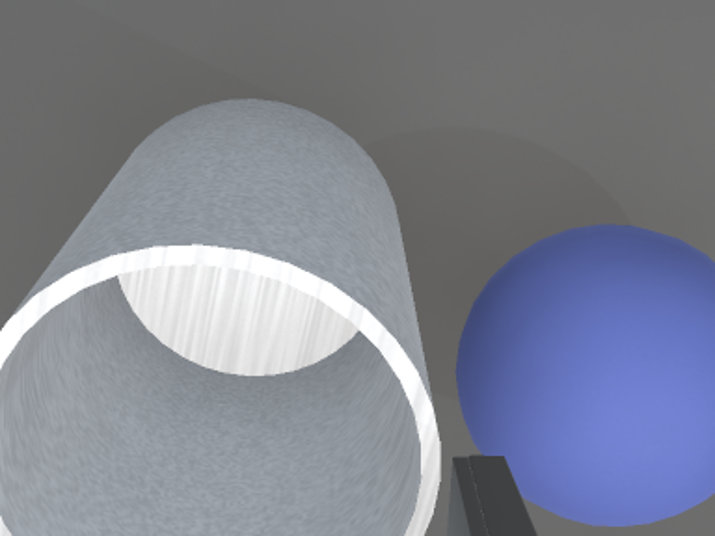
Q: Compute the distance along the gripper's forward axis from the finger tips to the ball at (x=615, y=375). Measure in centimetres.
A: roughly 3.8 centimetres
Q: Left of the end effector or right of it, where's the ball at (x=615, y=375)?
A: right
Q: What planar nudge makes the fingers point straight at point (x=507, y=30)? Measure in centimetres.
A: right by 6.2 centimetres, up by 6.4 centimetres
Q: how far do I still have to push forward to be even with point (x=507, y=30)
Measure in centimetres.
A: roughly 10.1 centimetres
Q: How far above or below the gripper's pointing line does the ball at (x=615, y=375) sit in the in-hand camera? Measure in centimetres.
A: up by 0.7 centimetres
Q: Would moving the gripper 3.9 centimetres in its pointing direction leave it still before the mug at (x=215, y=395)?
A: yes
